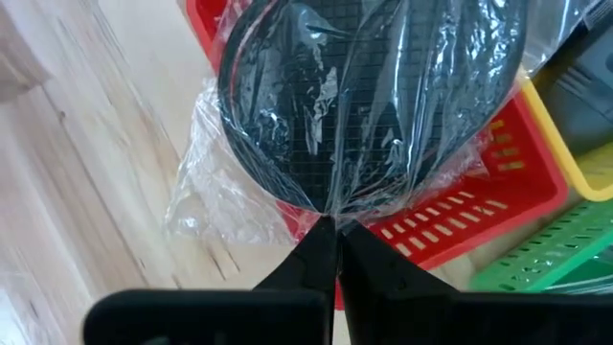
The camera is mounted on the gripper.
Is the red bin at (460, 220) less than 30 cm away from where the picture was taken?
yes
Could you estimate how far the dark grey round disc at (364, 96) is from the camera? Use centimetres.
9.3
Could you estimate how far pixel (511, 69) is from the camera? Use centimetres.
9.1
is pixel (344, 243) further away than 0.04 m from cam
yes
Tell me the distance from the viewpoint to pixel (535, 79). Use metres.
0.162
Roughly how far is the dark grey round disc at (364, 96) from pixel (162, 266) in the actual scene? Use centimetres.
16.3
